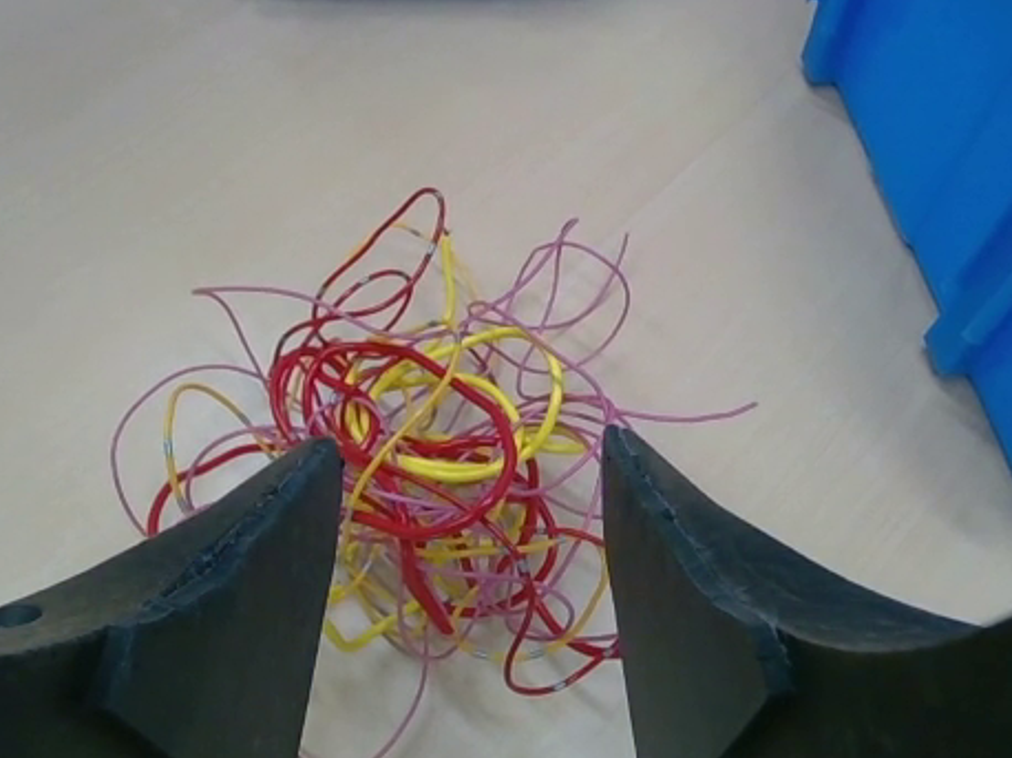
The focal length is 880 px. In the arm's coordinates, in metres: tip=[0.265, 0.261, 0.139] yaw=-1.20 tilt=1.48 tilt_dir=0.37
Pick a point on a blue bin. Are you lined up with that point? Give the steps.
Blue bin: at (1008, 29)
Where the gripper would land if lowered straight down: (493, 644)
Gap right in the picture ≈ 0.143 m
Gap up in the picture ≈ 0.131 m
Picture right, in the arm's axes = (cos(yaw), sin(yaw)) = (cos(-1.20), sin(-1.20)) = (0.362, -0.932)
Picture up, in the arm's axes = (-sin(yaw), cos(yaw)) = (0.932, 0.362)
Move = gap right × picture right + gap up × picture up = 0.143 × (0.362, -0.932) + 0.131 × (0.932, 0.362) = (0.174, -0.086) m
New position = tip + move = (0.265, 0.261) + (0.174, -0.086) = (0.439, 0.175) m
Distance to move = √(0.174² + (-0.086)²) = 0.194 m
Lined up (within 0.02 m)? 0.194 ≥ 0.02, so no
